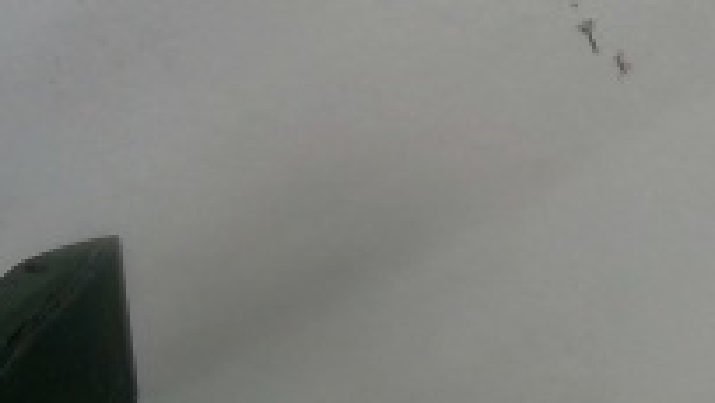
What is the distance between the camera and the point at (660, 362)? Round it. -> 17 cm
Where along the depth axis is the point at (443, 159), counting from the camera? Round it. -> 16 cm
How far is the point at (545, 208) from where the picture was taken? Round it. -> 17 cm
